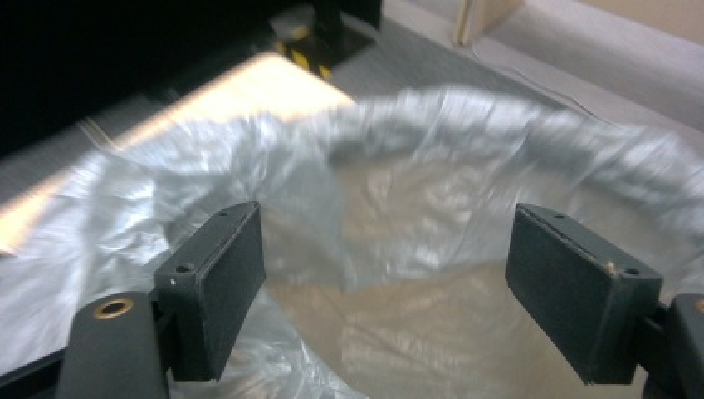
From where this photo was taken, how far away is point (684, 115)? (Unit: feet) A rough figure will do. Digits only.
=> 5
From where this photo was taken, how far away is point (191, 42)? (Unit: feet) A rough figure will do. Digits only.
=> 4
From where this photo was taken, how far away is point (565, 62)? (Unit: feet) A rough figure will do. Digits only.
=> 5
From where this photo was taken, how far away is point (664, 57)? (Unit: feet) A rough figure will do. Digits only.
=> 5
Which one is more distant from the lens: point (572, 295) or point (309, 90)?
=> point (309, 90)
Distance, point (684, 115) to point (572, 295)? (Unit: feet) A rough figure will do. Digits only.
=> 6
